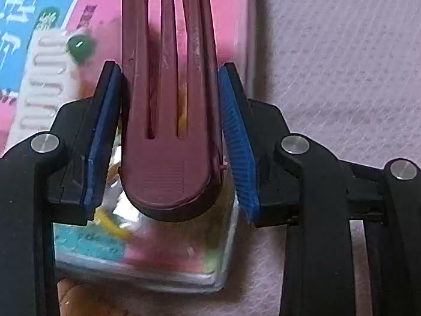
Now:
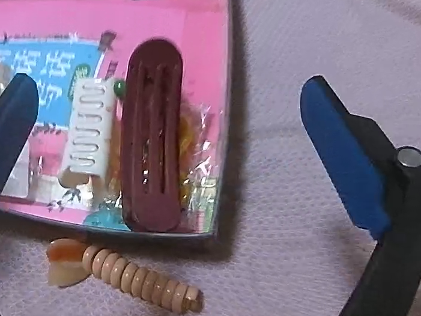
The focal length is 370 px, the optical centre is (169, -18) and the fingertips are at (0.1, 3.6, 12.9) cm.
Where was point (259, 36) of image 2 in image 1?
out of view
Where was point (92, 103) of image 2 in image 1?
[51, 65]
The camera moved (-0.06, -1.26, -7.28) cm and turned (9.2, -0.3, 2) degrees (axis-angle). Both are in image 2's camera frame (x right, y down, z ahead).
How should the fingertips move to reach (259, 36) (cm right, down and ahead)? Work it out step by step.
Match in image 1: out of view, so can't triangulate
Depth by eye ≈ 27.7 cm
Right of the camera ≈ 7.0 cm
Down from the camera ≈ 4.2 cm
Offset = (right, down, depth) - fingertips = (7.0, 4.2, 27.7) - (0.1, 3.6, 12.9) = (6.9, 0.6, 14.8) cm
Would the fingertips close on that exact spot? no
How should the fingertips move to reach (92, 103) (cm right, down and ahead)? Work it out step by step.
Match in image 1: (51, 65)
Lens distortion: small
With the camera's turn undone = (51, 65) rotated by (-9.2, 0.3, -2) degrees = (51, 134)
Disparity in x = 51 - 92 = -41 px
Pixels from centre = 51 - 169 = -118 px
Depth = (focal length × move right - pixels from centre × move ahead) / disparity = (370 × (-0.06) - (-118) × (-7.28)) / (-41) = (-22.2 - 859.04) / (-41) = -881.24 / (-41) = 21.5 cm
Right of the camera ≈ -4.7 cm
Down from the camera ≈ 7.4 cm
Offset = (right, down, depth) - fingertips = (-4.7, 7.4, 21.5) - (0.1, 3.6, 12.9) = (-4.8, 3.8, 8.6) cm
Would the fingertips close on that exact spot? no
